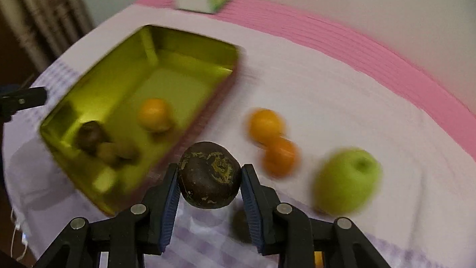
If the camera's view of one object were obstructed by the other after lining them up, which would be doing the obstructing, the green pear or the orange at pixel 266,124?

the green pear

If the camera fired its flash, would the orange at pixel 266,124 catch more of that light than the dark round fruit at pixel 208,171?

no

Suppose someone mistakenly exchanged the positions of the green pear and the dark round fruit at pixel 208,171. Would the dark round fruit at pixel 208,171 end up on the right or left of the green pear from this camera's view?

right

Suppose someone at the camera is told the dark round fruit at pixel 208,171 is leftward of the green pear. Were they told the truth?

yes

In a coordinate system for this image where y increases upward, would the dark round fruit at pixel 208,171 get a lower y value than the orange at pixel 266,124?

yes

